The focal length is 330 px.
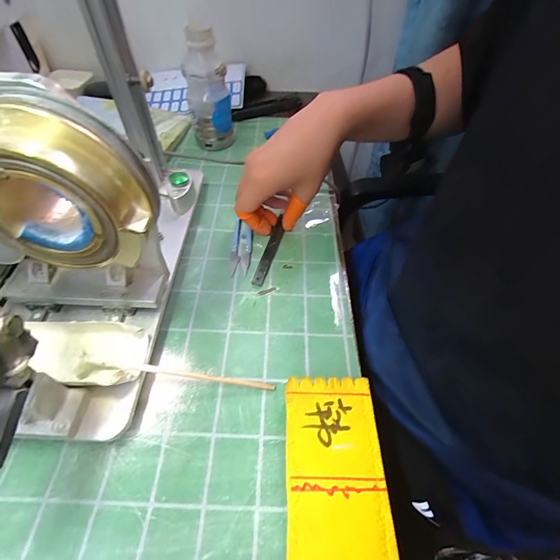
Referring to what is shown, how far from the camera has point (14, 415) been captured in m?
0.180

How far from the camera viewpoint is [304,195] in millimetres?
362

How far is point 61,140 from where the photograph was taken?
186mm

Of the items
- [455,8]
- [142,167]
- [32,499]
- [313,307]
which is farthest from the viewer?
[455,8]

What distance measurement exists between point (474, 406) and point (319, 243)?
230mm

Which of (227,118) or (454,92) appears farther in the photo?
(227,118)

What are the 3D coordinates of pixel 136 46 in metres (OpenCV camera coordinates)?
(-0.236, -0.383, 0.538)

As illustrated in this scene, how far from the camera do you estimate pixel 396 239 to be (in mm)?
416

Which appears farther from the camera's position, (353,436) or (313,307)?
(313,307)

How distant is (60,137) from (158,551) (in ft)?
0.881

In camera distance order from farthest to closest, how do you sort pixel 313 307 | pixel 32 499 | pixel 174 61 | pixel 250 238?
pixel 174 61 > pixel 250 238 > pixel 313 307 > pixel 32 499

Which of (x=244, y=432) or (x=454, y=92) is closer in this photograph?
(x=244, y=432)

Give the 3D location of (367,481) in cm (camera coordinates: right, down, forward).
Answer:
(6.1, 14.0, 22.8)

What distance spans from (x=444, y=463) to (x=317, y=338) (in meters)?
0.160

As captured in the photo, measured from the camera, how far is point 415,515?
321 mm

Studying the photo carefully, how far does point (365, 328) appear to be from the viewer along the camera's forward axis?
14.60 inches

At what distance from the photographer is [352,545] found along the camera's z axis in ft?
0.676

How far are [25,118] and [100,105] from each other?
1.552 ft

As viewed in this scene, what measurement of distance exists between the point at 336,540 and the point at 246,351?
160 mm

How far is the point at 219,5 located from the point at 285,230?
42.7 cm

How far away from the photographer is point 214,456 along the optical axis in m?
0.256

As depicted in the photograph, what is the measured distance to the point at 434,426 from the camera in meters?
0.298

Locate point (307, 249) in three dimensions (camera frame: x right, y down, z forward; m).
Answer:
(0.033, -0.037, 0.398)
